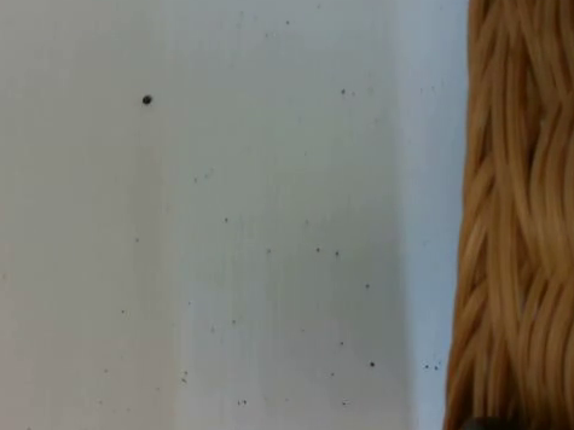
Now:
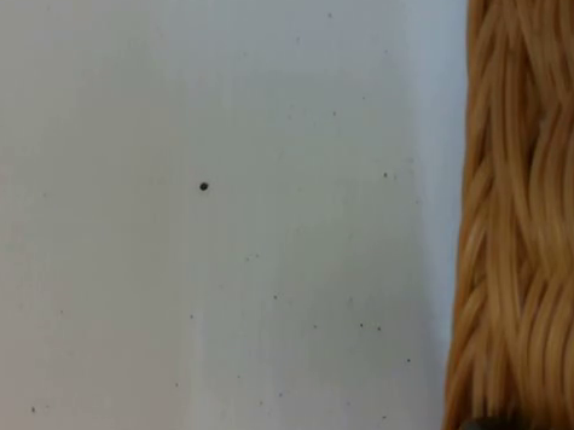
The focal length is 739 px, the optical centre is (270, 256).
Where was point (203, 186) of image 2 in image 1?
[146, 99]
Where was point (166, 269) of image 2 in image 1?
[107, 189]
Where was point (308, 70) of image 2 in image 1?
out of view
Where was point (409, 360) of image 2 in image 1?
[367, 283]
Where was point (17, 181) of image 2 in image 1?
out of view
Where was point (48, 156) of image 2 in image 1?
out of view
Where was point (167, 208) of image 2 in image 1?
[106, 122]
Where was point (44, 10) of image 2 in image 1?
out of view
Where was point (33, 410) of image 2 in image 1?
out of view
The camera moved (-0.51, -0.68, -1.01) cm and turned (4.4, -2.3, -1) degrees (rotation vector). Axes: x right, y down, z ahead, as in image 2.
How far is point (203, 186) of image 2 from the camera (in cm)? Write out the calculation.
In image 1: (146, 99)
Lens distortion: small
Corrected for the turn = (146, 99) rotated by (-4.4, 2.3, 1) degrees = (180, 156)
Disparity in y = 156 - 186 = -30 px
Pixels from centre = 156 - 256 = -100 px
Depth = (focal length * move down - pixels from centre * move ahead) / disparity = (739 * (-0.68) - (-100) * (-1.01)) / (-30) = (-502.52 - 101) / (-30) = -603.52 / (-30) = 20.1 cm
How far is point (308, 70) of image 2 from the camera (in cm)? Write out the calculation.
In image 1: out of view, so can't triangulate
Estimated depth: about 22.3 cm
